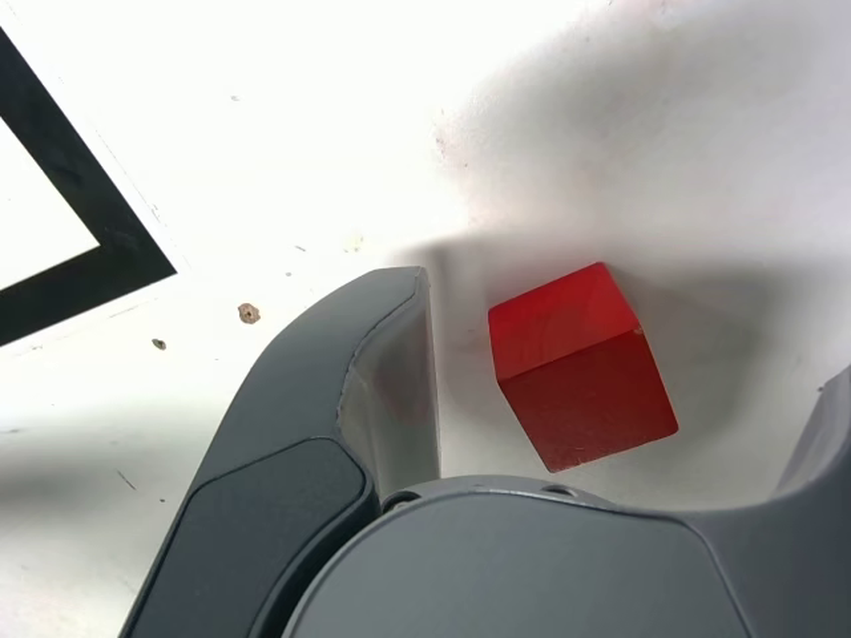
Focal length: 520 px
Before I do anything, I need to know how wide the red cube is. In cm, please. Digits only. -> 3.9
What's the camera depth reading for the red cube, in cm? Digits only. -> 13.6
